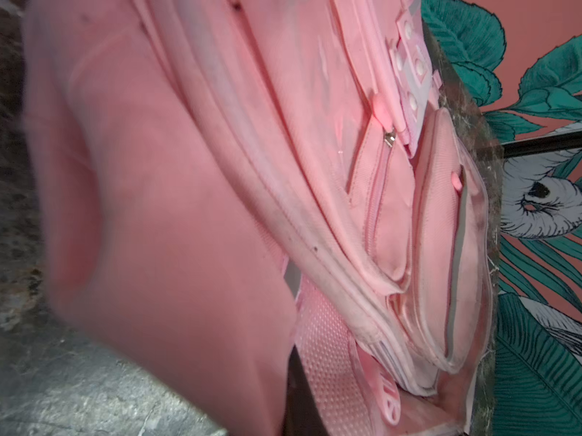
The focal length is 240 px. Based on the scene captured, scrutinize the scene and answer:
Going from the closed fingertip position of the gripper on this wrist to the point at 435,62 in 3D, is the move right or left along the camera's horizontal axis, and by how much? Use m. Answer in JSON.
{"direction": "right", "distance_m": 0.241}

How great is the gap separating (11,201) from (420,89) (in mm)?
325

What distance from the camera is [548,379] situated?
0.597 meters

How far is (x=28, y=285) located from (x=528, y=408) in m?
0.913

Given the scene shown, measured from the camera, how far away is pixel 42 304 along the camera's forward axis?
0.115 m

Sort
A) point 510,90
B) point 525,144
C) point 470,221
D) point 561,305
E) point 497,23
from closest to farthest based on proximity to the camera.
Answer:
1. point 470,221
2. point 497,23
3. point 510,90
4. point 561,305
5. point 525,144

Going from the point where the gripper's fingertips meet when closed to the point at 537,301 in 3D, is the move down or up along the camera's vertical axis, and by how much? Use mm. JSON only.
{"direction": "down", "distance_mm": 140}

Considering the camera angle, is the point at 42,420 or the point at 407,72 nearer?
the point at 42,420

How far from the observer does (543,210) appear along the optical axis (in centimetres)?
66.4

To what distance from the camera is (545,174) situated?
26.62 inches

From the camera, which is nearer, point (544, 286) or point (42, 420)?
point (42, 420)

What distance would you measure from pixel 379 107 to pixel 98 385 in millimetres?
239

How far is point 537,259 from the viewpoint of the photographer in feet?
2.139

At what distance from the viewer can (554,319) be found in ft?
1.996

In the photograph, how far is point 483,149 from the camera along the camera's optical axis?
0.571 meters

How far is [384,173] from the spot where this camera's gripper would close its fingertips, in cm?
13.6

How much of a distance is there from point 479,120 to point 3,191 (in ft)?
2.373

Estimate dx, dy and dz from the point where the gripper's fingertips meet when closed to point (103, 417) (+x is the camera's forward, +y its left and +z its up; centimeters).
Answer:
(3.6, 9.7, -5.5)

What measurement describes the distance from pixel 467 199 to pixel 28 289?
37.3 cm

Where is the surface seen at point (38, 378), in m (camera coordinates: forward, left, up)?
(0.114, 0.124, -0.074)

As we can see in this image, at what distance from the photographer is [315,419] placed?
0.199 feet

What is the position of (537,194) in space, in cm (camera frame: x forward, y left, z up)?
(67.8, -63.8, 5.7)

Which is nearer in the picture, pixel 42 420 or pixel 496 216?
pixel 42 420

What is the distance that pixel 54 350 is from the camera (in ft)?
0.387

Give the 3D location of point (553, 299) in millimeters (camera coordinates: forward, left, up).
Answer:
(618, -608, -178)

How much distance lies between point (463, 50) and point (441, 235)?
0.442 m

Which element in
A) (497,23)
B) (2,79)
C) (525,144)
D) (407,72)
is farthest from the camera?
(525,144)
